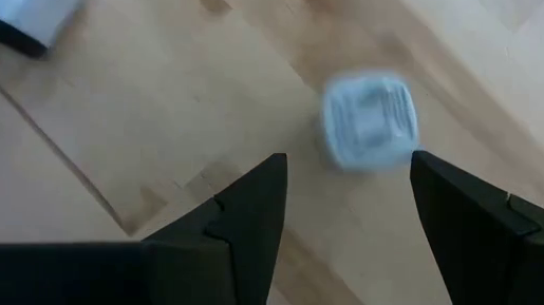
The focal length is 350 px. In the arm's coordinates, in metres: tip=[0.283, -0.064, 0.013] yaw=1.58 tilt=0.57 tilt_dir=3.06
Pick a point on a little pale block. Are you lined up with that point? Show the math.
Little pale block: at (370, 122)
Going straight down, the gripper lands at: (345, 175)
Error right in the picture ≈ 0.006 m
Error up in the picture ≈ 0.017 m
Picture right, in the arm's axes = (cos(yaw), sin(yaw)) = (cos(1.58), sin(1.58)) = (-0.009, 1.000)
Picture up, in the arm's axes = (-sin(yaw), cos(yaw)) = (-1.000, -0.009)
Move = error right · picture right + error up · picture up = 0.006 · (-0.009, 1.000) + 0.017 · (-1.000, -0.009) = (-0.017, 0.006) m
Target = tip + move = (0.283, -0.064) + (-0.017, 0.006) = (0.266, -0.058) m
Distance to move = √((-0.017)² + 0.006²) = 0.018 m
Lined up (within 0.02 m)? 0.018 < 0.02, so yes
